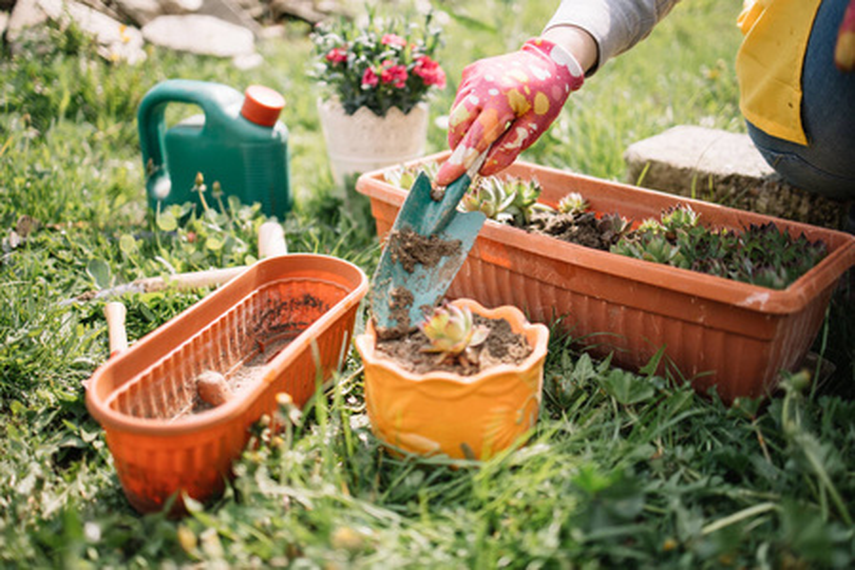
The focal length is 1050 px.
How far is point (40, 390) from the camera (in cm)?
96.5
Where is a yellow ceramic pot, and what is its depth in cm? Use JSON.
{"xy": [456, 398], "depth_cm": 84.4}
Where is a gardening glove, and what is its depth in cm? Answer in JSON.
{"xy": [508, 105], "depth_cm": 96.3}
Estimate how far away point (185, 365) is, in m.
0.93
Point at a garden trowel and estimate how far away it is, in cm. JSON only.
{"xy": [422, 253], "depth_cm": 96.4}
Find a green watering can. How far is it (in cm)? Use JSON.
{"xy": [215, 145], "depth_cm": 128.5}
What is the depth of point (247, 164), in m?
1.29
